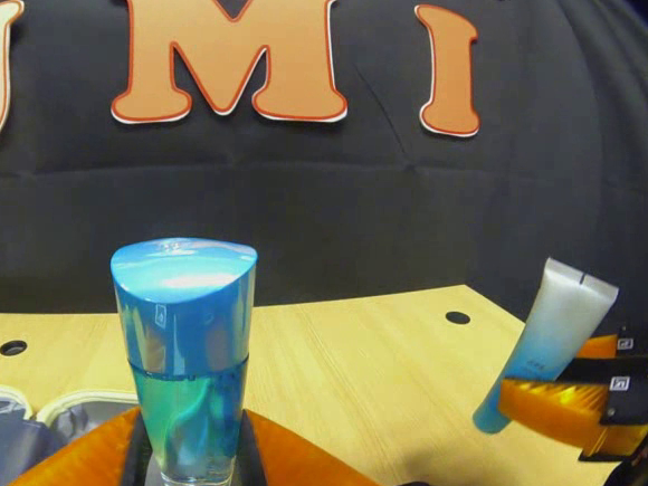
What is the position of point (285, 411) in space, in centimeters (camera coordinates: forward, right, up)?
(42.9, -3.6, -25.3)

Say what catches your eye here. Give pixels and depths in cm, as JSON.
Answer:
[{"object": "blue-capped bottle", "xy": [188, 368], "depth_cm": 8.3}]

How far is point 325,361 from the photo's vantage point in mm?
556

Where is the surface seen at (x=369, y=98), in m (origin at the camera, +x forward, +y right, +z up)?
(0.608, 0.101, 0.291)

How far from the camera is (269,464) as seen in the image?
0.308 ft

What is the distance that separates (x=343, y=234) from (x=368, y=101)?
0.950 ft

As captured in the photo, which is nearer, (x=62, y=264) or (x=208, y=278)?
(x=208, y=278)

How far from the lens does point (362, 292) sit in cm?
78.7

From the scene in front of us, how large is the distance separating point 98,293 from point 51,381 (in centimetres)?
24.0

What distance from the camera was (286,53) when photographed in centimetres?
51.7

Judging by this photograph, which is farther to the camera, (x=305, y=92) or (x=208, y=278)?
(x=305, y=92)

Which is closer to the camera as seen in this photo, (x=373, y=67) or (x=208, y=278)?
(x=208, y=278)

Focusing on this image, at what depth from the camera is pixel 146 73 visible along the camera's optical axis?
45.0cm

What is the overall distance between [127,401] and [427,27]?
866 mm

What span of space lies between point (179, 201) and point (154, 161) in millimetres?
90

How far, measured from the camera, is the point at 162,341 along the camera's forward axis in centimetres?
7.8

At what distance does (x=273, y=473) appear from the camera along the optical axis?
88 millimetres

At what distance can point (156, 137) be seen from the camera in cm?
50.4
